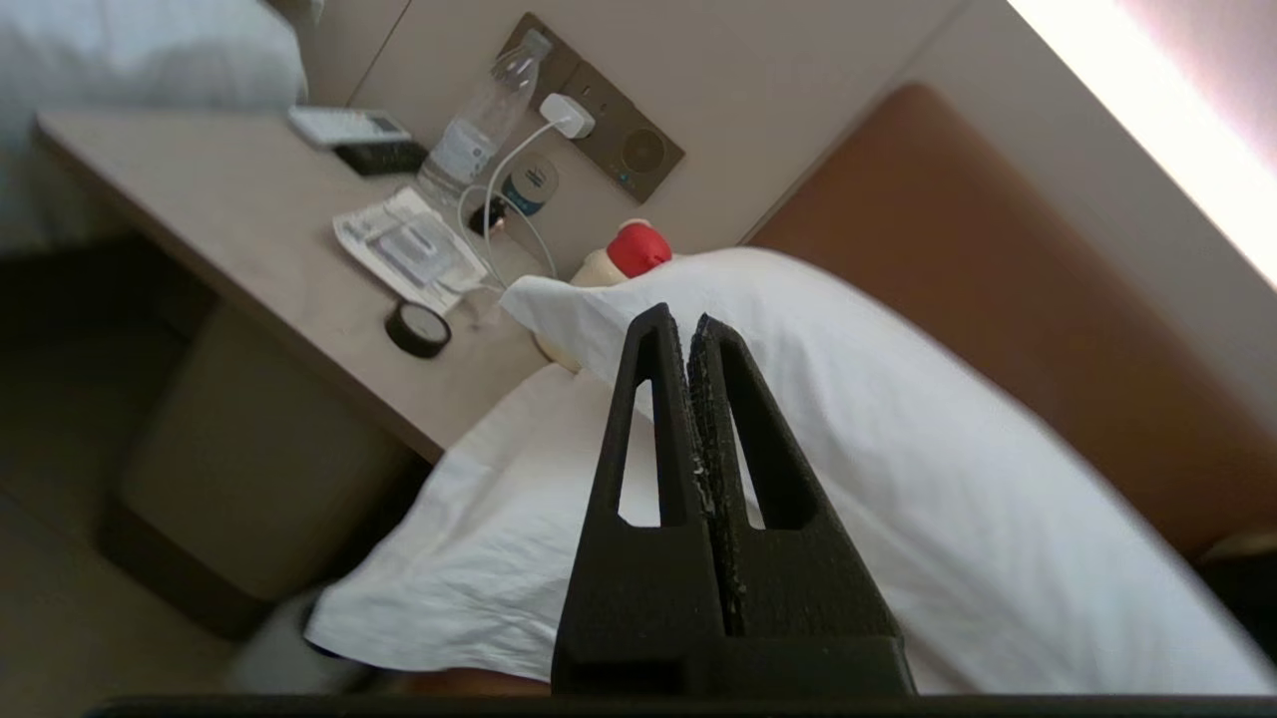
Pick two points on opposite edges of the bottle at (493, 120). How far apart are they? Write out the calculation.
True size ≈ 6.7 cm
Endpoints: (467, 101), (510, 132)
Apparent size = √((510 − 467)² + (132 − 101)²) = 53 px
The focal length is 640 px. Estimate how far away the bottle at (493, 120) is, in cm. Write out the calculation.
Distance from the camera = focal length × true size ÷ apparent size = 640 × 6.7 ÷ 53 = 80.9 cm
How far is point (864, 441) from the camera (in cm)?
49.0
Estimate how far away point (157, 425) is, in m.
0.735
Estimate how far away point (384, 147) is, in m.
0.842
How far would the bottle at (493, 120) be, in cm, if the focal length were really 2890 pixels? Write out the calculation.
Distance from the camera = focal length × true size ÷ apparent size = 2890 × 6.7 ÷ 53 = 365.3 cm
